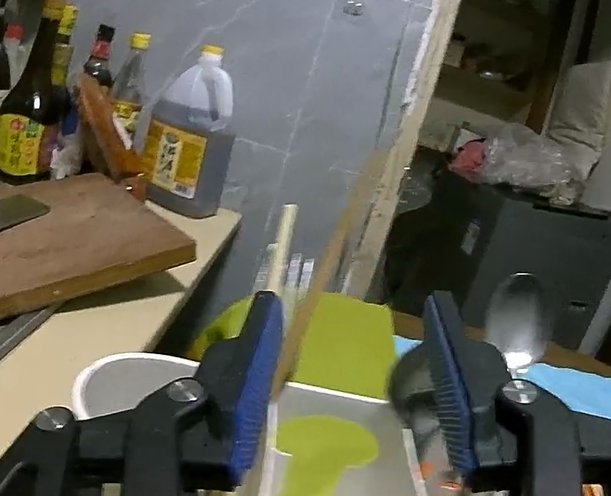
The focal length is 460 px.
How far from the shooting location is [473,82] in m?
1.894

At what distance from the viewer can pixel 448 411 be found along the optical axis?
0.087 metres

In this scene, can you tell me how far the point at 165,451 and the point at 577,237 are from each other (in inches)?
52.78

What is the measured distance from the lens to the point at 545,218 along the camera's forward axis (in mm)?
1117

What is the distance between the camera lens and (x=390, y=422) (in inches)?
7.06

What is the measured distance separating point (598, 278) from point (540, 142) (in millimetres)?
463

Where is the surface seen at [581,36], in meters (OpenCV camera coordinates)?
(1.233, -0.925, 1.607)

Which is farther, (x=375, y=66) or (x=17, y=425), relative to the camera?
(x=375, y=66)

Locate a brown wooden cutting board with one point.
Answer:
[5,258]

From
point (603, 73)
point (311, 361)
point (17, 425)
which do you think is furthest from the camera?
point (603, 73)

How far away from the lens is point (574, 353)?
0.531 m

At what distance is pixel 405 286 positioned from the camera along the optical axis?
1693 mm

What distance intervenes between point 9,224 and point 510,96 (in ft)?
6.770

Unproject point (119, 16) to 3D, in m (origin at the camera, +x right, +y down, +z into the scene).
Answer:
(-0.334, -0.386, 0.670)

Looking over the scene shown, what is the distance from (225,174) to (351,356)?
38.6 cm

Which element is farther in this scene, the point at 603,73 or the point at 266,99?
the point at 603,73

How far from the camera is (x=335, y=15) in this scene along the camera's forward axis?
2.165 feet

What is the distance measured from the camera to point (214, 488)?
75 mm

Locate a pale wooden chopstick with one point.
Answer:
[283, 242]
